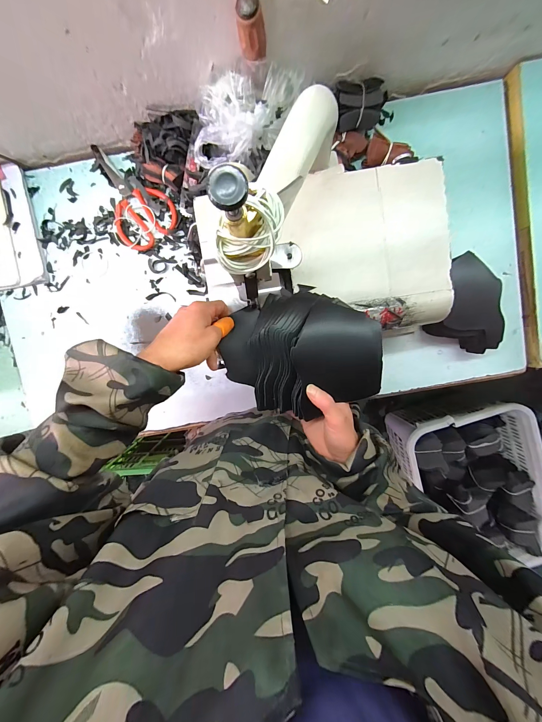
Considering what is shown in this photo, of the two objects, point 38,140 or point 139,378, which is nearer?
point 139,378

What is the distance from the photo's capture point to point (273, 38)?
346 millimetres

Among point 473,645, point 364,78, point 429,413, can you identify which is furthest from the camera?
point 429,413

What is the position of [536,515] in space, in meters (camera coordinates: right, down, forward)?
(1.075, 0.625, 1.070)

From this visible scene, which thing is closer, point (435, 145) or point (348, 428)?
point (348, 428)

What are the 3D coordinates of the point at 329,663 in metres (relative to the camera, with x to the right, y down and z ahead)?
(0.031, 0.162, 0.142)

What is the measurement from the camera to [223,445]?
1.082ft

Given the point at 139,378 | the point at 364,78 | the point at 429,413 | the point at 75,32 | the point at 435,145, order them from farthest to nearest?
the point at 429,413 → the point at 435,145 → the point at 364,78 → the point at 75,32 → the point at 139,378

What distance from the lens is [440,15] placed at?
364 millimetres

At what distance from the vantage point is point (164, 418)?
536 mm

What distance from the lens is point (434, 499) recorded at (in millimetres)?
1088

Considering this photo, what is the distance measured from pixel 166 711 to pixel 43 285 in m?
0.63

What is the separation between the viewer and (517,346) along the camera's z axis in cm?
51.7

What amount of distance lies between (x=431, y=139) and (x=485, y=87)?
0.10m

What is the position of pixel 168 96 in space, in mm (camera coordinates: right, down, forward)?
(-159, -410, 411)

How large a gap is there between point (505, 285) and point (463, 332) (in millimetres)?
141

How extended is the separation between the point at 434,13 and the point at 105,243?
0.61 metres

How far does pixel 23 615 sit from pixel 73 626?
31mm

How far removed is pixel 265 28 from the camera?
13.19 inches

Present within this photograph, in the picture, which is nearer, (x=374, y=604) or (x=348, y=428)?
(x=374, y=604)

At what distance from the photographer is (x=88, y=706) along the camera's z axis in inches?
5.35

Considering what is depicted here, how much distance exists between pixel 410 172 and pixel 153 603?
20.44 inches

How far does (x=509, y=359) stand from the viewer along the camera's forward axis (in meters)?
0.52
